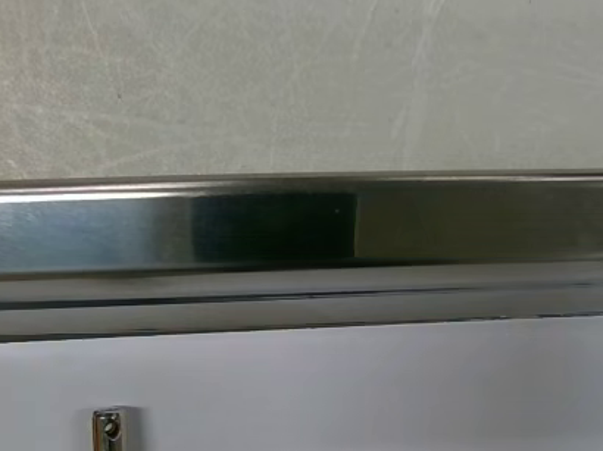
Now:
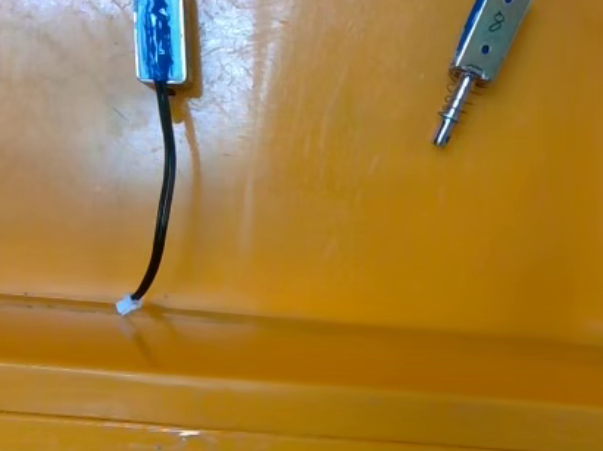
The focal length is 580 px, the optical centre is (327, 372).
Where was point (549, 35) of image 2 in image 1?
out of view
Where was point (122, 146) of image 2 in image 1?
out of view
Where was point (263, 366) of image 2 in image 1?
out of view
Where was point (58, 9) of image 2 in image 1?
out of view
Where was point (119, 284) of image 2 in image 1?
out of view
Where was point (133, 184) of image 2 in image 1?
out of view
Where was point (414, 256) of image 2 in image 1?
out of view
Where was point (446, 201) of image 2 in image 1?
out of view
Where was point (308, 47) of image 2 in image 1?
out of view
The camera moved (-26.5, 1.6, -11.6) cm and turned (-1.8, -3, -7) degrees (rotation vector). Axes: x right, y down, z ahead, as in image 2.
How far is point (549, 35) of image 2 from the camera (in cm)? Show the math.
Same point in image 1: out of view, so can't triangulate
Estimated depth ~ 19.3 cm
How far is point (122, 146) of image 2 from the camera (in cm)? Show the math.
Same point in image 1: out of view, so can't triangulate
Estimated depth ~ 20.0 cm
